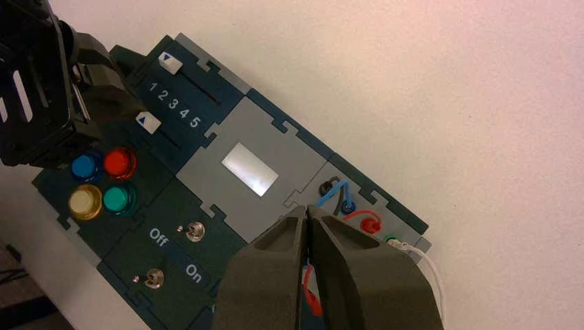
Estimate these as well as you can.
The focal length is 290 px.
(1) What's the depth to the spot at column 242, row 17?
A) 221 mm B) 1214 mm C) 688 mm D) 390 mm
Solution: D)
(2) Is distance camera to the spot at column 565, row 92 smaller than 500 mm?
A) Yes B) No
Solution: A)
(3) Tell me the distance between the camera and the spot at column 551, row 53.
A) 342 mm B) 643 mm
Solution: A)
